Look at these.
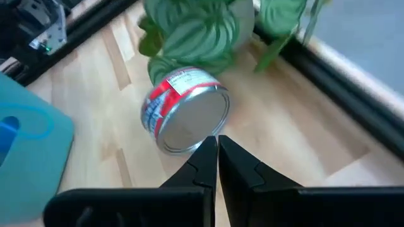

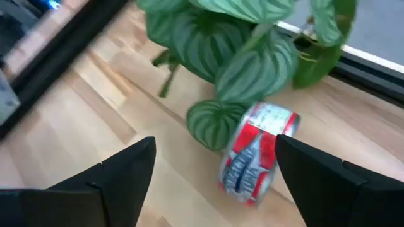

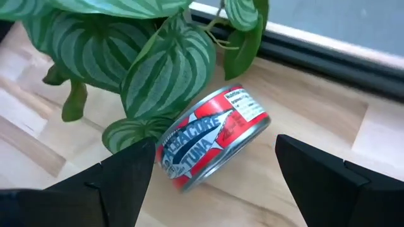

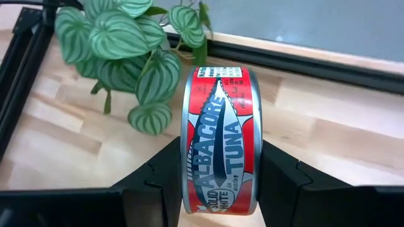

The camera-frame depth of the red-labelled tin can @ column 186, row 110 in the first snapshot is 0.169 metres.
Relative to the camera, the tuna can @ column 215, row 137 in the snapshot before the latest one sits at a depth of 0.114 metres.
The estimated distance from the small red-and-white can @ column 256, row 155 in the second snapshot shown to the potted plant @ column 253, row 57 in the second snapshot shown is 0.072 metres.
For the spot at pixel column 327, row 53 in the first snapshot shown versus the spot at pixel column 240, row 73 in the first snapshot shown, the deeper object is the spot at pixel column 240, row 73 in the first snapshot shown.
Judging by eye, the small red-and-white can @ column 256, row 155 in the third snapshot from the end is 0.132 metres from the camera.
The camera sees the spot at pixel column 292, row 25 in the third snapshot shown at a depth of 0.209 metres.
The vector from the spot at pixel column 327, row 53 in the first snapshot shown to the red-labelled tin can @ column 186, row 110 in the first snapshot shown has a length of 0.155 metres.
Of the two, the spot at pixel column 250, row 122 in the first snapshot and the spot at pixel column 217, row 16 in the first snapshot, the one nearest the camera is the spot at pixel column 217, row 16 in the first snapshot.
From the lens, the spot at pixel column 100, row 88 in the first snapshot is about 0.349 metres away.
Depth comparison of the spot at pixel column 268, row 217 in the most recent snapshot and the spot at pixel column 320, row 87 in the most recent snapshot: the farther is the spot at pixel column 320, row 87 in the most recent snapshot.
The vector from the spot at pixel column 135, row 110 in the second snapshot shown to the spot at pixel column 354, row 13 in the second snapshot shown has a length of 0.259 metres.
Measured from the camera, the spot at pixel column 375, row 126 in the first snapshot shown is 0.163 metres away.
